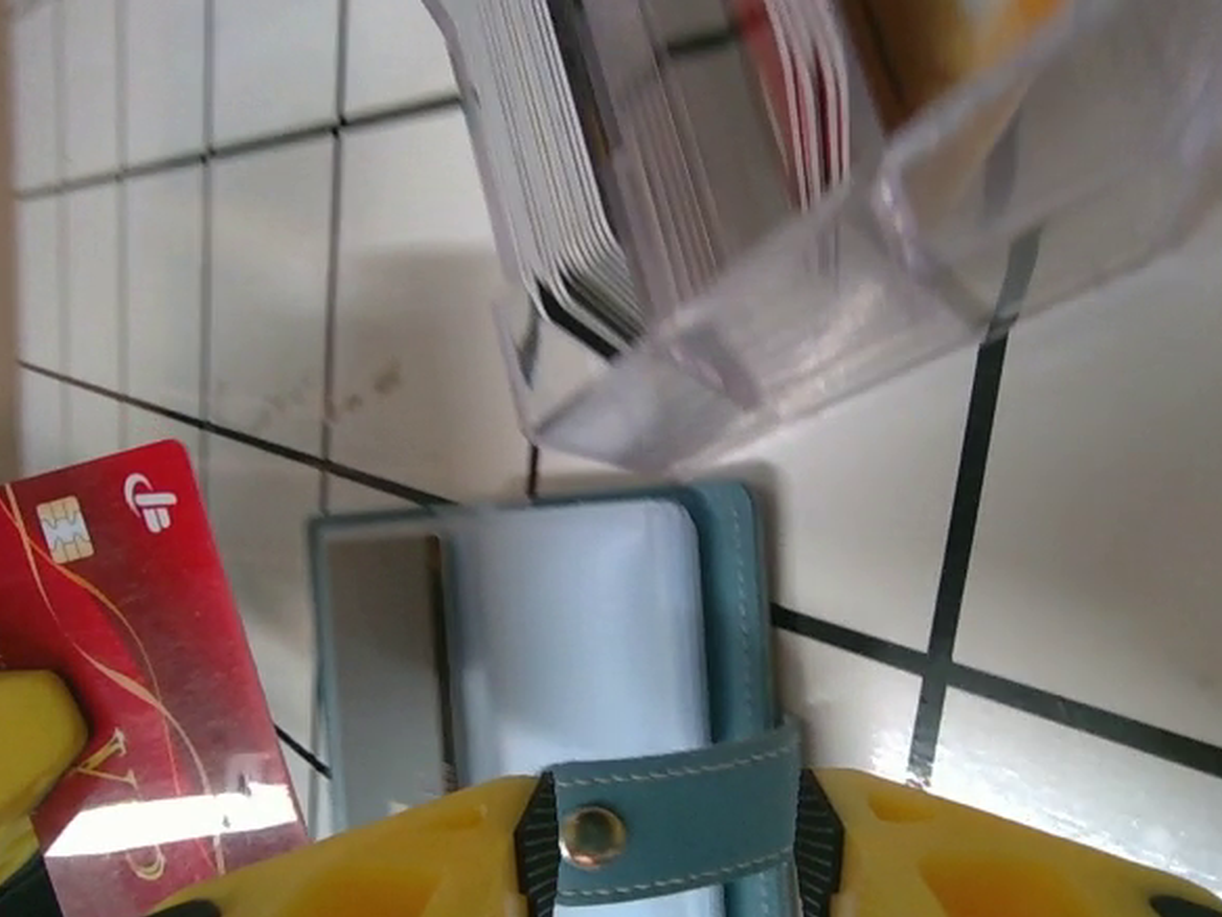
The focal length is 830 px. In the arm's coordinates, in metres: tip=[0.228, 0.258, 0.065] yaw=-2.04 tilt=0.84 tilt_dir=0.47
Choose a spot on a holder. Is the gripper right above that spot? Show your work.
Holder: pixel (597, 691)
Going straight down, the gripper lands at: (901, 719)
Offset right in the image ≈ -0.061 m
Offset up in the image ≈ -0.002 m
Image right, in the arm's axes = (cos(yaw), sin(yaw)) = (cos(-2.04), sin(-2.04)) = (-0.452, -0.892)
Image up, in the arm's axes = (-sin(yaw), cos(yaw)) = (0.892, -0.452)
Move = offset right · image right + offset up · image up = -0.061 · (-0.452, -0.892) + (-0.002) · (0.892, -0.452) = (0.026, 0.055) m
New position = tip + move = (0.228, 0.258) + (0.026, 0.055) = (0.254, 0.313) m
Distance to move = √(0.026² + 0.055²) = 0.061 m
Lined up (within 0.02 m)? 0.061 ≥ 0.02, so no
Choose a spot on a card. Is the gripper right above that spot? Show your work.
Card: pixel (137, 650)
Going straight down, the gripper lands at: (901, 719)
Offset right in the image ≈ -0.109 m
Offset up in the image ≈ 0.011 m
Image right, in the arm's axes = (cos(yaw), sin(yaw)) = (cos(-2.04), sin(-2.04)) = (-0.452, -0.892)
Image up, in the arm's axes = (-sin(yaw), cos(yaw)) = (0.892, -0.452)
Move = offset right · image right + offset up · image up = -0.109 · (-0.452, -0.892) + 0.011 · (0.892, -0.452) = (0.059, 0.092) m
New position = tip + move = (0.228, 0.258) + (0.059, 0.092) = (0.287, 0.350) m
Distance to move = √(0.059² + 0.092²) = 0.109 m
Lined up (within 0.02 m)? 0.109 ≥ 0.02, so no
